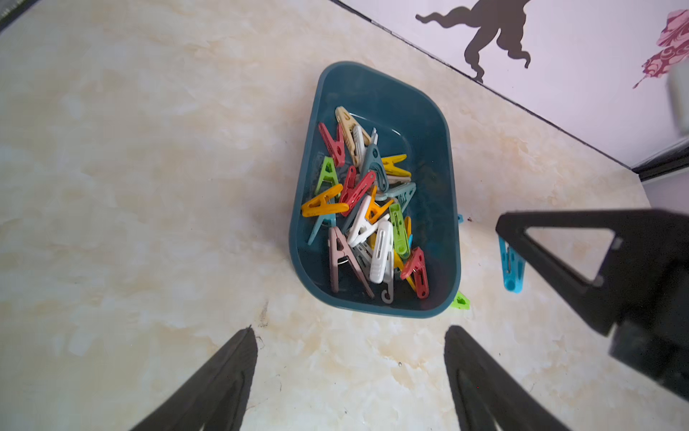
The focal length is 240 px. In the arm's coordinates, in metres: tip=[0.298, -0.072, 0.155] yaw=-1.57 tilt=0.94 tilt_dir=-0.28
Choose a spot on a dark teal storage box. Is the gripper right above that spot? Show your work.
Dark teal storage box: at (388, 105)
Going straight down, the gripper lands at: (290, 333)
Offset right in the image ≈ 0.098 m
Offset up in the image ≈ 0.250 m
Image right, in the arm's axes = (cos(yaw), sin(yaw)) = (cos(-1.57), sin(-1.57)) = (0.001, -1.000)
Image up, in the arm's axes = (-sin(yaw), cos(yaw)) = (1.000, 0.001)
Move = offset right · image right + offset up · image up = 0.098 · (0.001, -1.000) + 0.250 · (1.000, 0.001) = (0.250, -0.098) m
New position = tip + move = (0.298, -0.072) + (0.250, -0.098) = (0.548, -0.170) m
Length of the move = √(0.250² + (-0.098)²) = 0.269 m
Lined up (within 0.02 m)? 0.269 ≥ 0.02, so no
